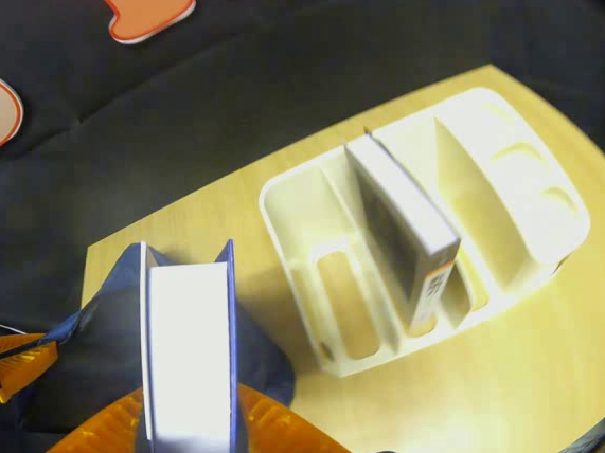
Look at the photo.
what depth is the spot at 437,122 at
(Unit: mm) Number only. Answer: 400
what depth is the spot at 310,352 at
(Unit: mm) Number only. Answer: 472
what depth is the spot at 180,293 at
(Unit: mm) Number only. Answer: 122
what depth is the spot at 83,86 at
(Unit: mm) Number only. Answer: 360
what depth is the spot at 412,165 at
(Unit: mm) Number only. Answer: 455
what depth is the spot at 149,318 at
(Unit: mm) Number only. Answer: 115
